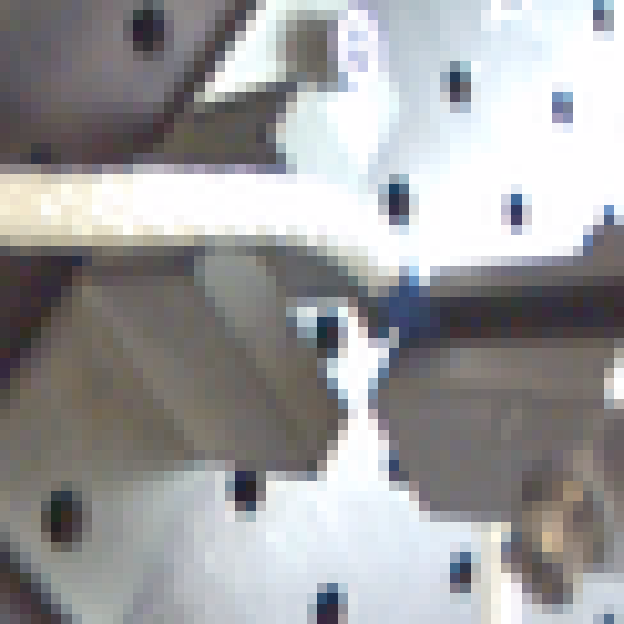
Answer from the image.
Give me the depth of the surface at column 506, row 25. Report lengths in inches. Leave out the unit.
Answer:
8.4
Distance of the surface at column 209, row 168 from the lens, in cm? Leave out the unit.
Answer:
14.8
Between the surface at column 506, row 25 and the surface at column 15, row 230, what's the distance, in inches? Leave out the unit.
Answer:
5.1
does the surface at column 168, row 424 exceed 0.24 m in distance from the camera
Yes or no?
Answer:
no
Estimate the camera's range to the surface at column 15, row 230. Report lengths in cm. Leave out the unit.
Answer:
11.1
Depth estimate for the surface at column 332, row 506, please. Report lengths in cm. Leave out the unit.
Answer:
17.9
